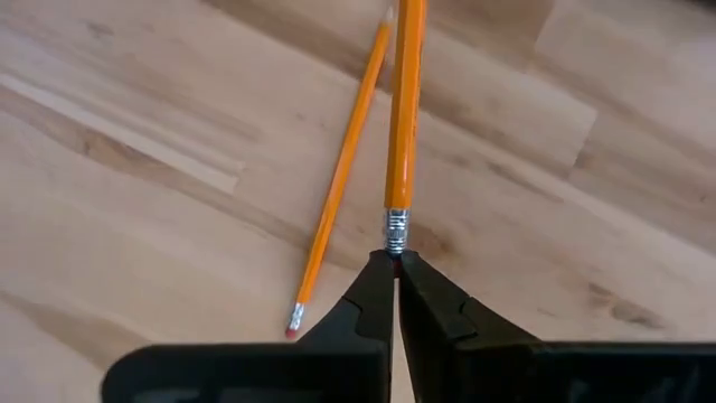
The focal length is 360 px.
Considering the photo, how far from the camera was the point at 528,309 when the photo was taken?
20.5 cm

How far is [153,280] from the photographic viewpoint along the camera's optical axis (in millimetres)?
194

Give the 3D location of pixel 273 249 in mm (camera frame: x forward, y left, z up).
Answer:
(197, 50, -25)

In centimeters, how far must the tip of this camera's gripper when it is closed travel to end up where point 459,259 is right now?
10.3

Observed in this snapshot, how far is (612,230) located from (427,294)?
0.598ft

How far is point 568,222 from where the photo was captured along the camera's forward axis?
0.204 metres

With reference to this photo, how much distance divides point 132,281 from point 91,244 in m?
0.029

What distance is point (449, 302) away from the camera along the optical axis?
0.072 metres

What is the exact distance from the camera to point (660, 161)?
0.206 metres

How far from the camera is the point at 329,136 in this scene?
19.6cm

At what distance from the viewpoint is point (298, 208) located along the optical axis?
19.7 cm

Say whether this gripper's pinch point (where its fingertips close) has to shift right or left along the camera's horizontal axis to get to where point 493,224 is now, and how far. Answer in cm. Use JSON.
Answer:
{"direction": "right", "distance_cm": 6.1}

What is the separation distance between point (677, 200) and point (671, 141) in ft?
0.112

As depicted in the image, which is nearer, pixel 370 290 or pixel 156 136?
pixel 370 290

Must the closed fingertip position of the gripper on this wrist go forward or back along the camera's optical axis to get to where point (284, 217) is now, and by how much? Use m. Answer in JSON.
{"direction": "forward", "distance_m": 0.087}

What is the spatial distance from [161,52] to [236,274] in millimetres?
125

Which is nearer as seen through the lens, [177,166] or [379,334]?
[379,334]

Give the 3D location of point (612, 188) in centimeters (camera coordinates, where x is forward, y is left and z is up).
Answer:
(20.5, -14.1, 0.8)

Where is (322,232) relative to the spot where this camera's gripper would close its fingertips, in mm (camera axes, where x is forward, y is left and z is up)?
(86, 33, 2)

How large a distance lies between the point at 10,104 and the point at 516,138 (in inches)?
10.67

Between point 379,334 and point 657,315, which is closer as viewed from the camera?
point 379,334

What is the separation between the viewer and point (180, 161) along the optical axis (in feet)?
0.633

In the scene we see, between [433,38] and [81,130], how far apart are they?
19.5cm

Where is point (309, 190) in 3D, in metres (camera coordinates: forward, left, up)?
(0.197, 0.030, 0.006)

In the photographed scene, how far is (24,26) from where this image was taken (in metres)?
0.188
